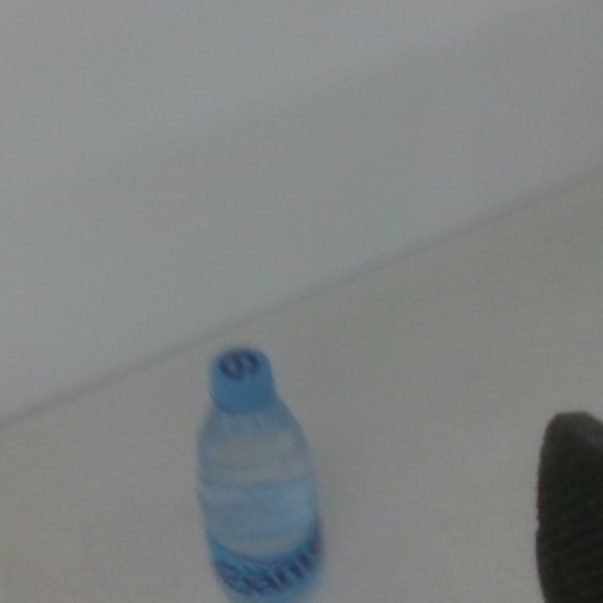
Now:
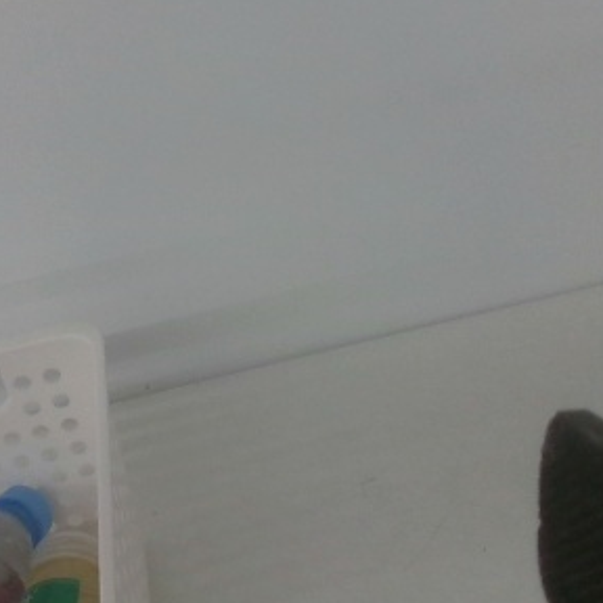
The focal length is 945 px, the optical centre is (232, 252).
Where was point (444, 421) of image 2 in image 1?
[83, 489]
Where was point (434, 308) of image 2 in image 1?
[69, 382]
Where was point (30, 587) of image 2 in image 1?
out of view
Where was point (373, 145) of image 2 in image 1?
out of view
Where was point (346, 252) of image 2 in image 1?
out of view
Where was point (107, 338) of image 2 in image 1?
out of view
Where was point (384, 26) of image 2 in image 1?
out of view
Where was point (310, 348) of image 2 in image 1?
out of view
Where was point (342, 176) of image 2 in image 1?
out of view
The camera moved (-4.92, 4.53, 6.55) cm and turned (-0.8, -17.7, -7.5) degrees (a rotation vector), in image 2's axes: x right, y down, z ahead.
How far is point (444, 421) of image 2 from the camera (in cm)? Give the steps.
In image 1: (83, 489)
Lens distortion: small
Corrected for the turn = (83, 489) rotated by (0.8, 17.7, 7.5) degrees = (348, 472)
Disparity in x = 348 - 444 = -96 px
Pixels from centre = 348 - 232 = 116 px
Depth = (focal length × move right - pixels from centre × move ahead) / disparity = (945 × (-4.92) - 116 × 6.55) / (-96) = (-4649.4 - 759.8) / (-96) = -5409.2 / (-96) = 56.3 cm
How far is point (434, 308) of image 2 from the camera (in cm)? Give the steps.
In image 1: (69, 382)
Lens distortion: small
Corrected for the turn = (69, 382) rotated by (0.8, 17.7, 7.5) degrees = (348, 365)
Disparity in x = 348 - 434 = -86 px
Pixels from centre = 348 - 232 = 116 px
Depth = (focal length × move right - pixels from centre × move ahead) / disparity = (945 × (-4.92) - 116 × 6.55) / (-86) = (-4649.4 - 759.8) / (-86) = -5409.2 / (-86) = 62.9 cm
